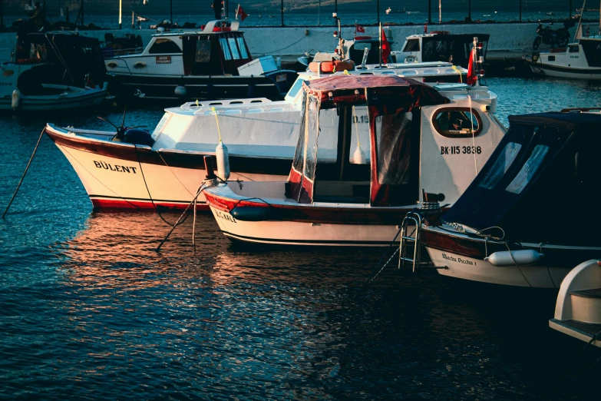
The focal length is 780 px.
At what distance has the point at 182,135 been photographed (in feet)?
55.0

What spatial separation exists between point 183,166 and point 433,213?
6310 mm

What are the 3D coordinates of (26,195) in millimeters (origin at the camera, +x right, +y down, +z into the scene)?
(-6527, -119, 18609)

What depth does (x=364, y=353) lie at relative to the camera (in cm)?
1009

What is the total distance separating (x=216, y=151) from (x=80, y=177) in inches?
151

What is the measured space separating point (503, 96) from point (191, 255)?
89.2ft

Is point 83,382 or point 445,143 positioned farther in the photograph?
point 445,143

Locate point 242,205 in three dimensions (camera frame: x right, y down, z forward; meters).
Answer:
(-1.01, 0.09, 13.46)

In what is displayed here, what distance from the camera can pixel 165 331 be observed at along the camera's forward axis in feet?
35.5

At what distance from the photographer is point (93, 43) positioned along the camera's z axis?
3566 cm

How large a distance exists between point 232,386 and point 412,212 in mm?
4355

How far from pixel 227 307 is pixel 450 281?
3.59m

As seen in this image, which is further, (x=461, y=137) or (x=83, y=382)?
(x=461, y=137)

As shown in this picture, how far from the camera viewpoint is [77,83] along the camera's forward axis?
34844 mm

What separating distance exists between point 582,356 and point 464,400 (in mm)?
1912

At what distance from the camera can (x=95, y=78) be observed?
35.6m

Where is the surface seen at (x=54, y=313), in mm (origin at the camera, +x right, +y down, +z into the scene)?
(-3625, 1660, 11531)

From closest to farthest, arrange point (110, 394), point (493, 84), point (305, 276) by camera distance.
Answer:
1. point (110, 394)
2. point (305, 276)
3. point (493, 84)

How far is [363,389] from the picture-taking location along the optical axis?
30.1ft

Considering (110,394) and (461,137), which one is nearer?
(110,394)

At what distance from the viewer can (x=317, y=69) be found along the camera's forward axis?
16.4 metres

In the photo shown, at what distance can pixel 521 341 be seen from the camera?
1035cm

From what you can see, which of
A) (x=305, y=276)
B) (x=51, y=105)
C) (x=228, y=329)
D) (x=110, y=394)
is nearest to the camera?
(x=110, y=394)
